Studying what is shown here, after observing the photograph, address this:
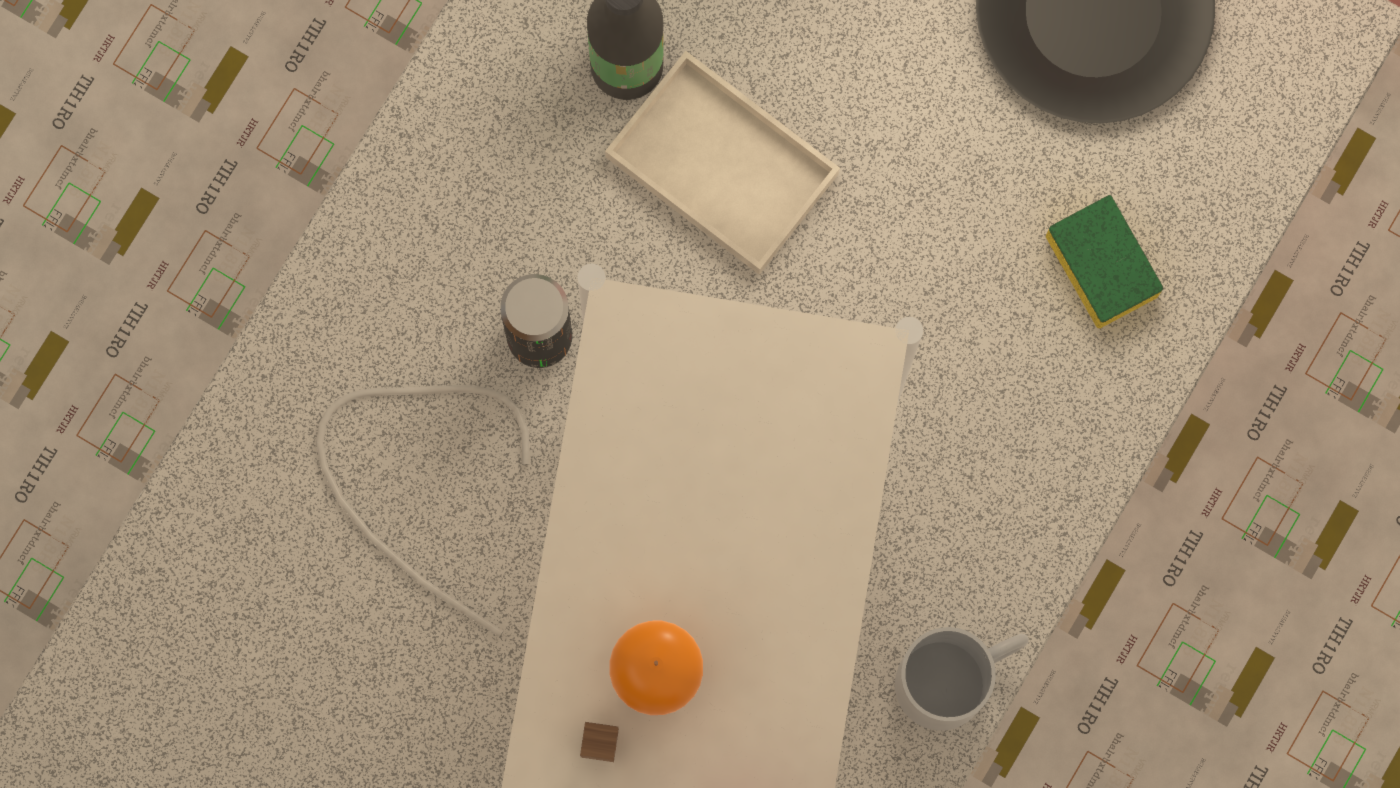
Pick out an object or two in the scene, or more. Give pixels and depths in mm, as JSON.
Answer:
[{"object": "tray", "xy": [722, 162], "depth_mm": 3258}, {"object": "cube", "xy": [599, 741], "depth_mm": 2641}]

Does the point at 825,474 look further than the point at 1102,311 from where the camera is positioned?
No

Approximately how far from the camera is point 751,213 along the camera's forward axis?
325.1cm

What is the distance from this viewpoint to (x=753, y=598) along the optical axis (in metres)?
2.680

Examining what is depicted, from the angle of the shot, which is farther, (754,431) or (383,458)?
(383,458)

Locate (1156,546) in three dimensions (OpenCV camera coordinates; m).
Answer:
(0.451, 0.151, 3.962)

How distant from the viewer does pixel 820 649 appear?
8.775 ft

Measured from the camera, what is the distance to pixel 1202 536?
3.964 m

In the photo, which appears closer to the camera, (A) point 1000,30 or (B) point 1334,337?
(A) point 1000,30

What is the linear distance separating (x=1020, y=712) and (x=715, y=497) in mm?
1304

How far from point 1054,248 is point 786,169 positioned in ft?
0.743

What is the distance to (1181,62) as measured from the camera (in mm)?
3262

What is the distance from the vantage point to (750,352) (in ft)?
8.879

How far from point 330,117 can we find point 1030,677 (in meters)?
0.895

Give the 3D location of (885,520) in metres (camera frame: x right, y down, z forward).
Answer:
(0.149, 0.101, 3.215)

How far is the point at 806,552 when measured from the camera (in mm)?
2685

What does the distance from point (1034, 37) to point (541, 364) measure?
48.6cm

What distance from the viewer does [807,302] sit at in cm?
324.3
